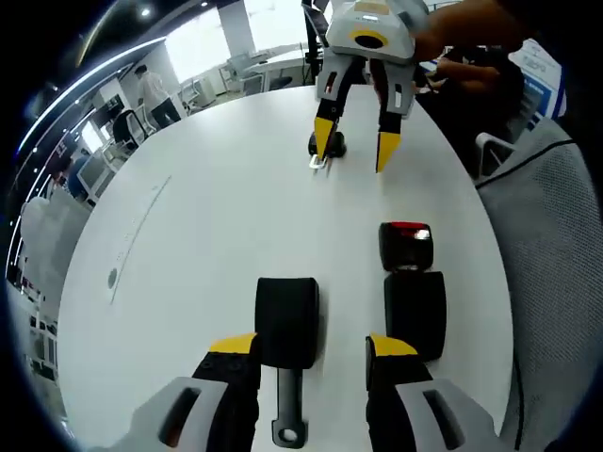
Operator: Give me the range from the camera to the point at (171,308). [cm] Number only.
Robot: 18.1
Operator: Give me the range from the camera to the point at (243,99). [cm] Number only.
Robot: 48.7
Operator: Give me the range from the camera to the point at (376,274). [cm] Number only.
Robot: 17.7
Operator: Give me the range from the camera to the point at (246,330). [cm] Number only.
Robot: 16.4
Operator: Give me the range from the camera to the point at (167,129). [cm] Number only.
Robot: 51.6
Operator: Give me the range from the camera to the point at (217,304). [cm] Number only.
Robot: 18.0
